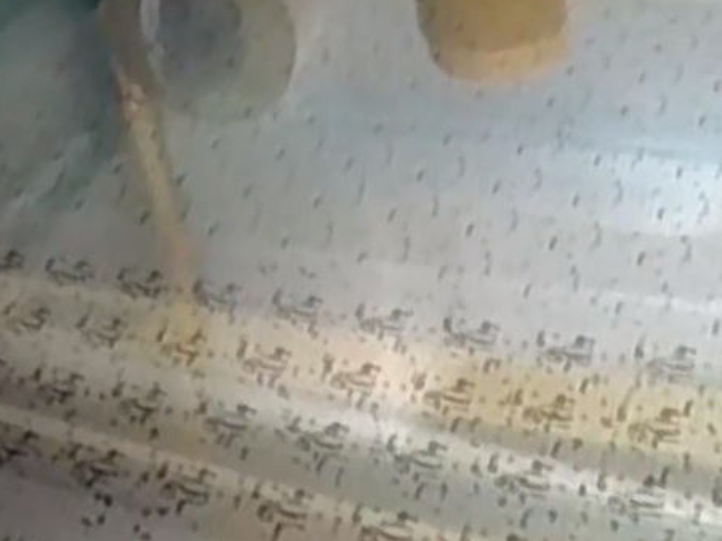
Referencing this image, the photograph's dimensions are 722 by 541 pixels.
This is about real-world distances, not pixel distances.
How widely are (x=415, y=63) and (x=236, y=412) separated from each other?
246mm

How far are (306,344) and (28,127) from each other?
0.386 metres

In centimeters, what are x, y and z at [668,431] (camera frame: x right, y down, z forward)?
(9.5, 4.9, 40.1)

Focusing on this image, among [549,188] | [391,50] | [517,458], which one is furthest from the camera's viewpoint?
[391,50]

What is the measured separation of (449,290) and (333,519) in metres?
0.112

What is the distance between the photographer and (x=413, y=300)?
47.0 cm

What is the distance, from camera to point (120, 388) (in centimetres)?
44.9

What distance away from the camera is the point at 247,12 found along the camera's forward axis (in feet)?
2.471

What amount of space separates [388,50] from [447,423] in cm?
26.9

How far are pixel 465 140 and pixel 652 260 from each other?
0.115 meters

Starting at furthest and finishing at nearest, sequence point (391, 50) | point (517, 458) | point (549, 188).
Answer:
1. point (391, 50)
2. point (549, 188)
3. point (517, 458)

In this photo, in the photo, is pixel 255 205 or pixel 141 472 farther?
pixel 255 205

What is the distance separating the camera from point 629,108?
56.0 centimetres

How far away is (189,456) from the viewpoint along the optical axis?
1.372 ft

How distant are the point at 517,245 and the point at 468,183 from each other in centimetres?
4.9

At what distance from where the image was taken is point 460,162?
53.9 centimetres

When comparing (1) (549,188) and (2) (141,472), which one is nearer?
(2) (141,472)

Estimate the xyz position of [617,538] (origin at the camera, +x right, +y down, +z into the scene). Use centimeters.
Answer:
(7.3, 7.5, 37.3)

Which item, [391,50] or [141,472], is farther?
[391,50]

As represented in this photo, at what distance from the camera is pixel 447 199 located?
20.40 inches

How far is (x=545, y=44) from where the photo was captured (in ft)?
2.027

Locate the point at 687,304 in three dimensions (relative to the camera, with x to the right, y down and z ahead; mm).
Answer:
(114, 11, 449)

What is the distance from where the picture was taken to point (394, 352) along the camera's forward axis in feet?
1.469
